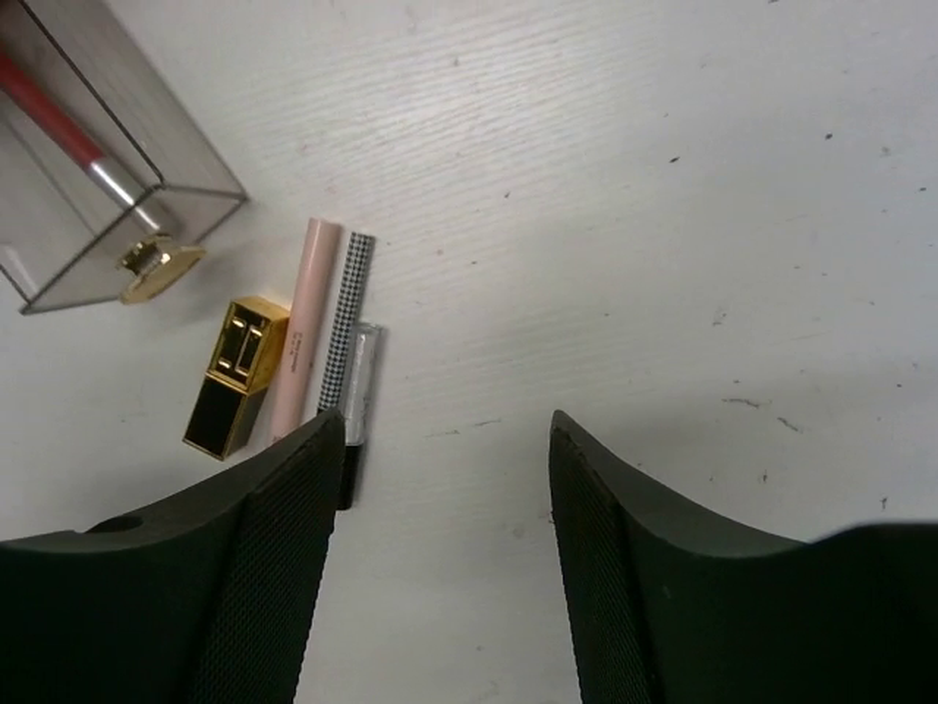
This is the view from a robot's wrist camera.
Query: Relative to the gold knob at (x=154, y=264), does the gripper go toward or away from it when sliding slightly left in the camera's view?
Result: Toward
Query: If you stood behind the camera looking the way it points, which hand would be on the side of the gold knob at (x=154, y=264): right or left?
Result: Left
